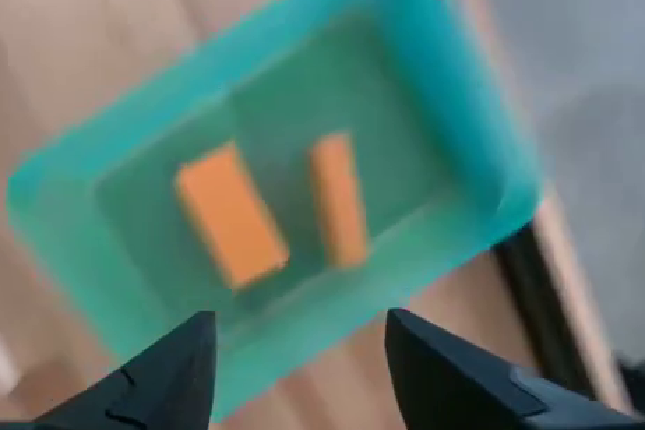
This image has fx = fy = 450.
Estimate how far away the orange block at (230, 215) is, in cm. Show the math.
Physical size ≈ 6.1 cm
Endpoints: (201, 159), (261, 275)
Size in the image = sqrt((261 - 201)^2 + (275 - 159)^2) = 131 px
Depth = focal length * physical size / size in the image = 450 * 6.1 / 131 = 21.0 cm
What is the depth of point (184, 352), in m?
0.081
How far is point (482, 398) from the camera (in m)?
0.066
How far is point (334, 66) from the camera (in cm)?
23.2
